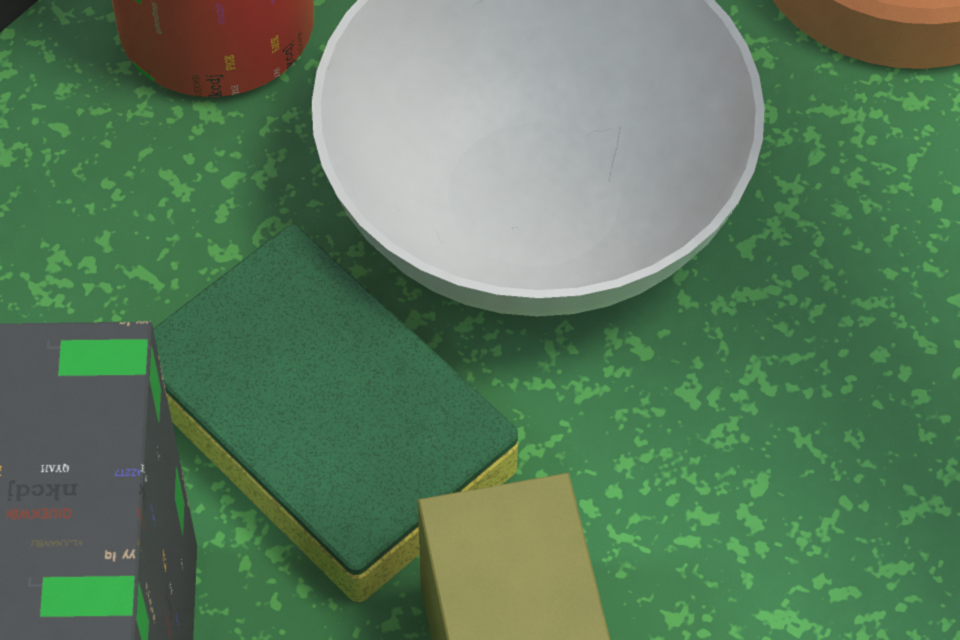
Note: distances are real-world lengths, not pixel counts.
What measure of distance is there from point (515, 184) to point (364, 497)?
149 millimetres

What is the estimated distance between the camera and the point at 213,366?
0.859 metres

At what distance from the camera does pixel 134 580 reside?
2.256 ft

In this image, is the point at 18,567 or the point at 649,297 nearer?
the point at 18,567

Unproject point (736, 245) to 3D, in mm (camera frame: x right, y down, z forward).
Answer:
(92, -27, 918)

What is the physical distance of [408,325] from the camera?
900 millimetres

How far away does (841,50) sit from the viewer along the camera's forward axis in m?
0.955

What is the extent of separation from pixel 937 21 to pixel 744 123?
3.71 inches

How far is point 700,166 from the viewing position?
0.909 meters

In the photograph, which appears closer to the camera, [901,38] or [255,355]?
[255,355]

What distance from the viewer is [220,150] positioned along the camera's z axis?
0.938 meters

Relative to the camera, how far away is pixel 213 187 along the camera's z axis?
92.9 cm

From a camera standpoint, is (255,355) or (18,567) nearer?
(18,567)

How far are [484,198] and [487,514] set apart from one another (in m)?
0.168

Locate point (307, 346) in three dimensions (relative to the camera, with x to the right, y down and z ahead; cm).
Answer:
(-5.8, 0.9, 86.3)

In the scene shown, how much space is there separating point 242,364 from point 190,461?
4.0 centimetres

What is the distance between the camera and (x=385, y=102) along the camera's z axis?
920 mm
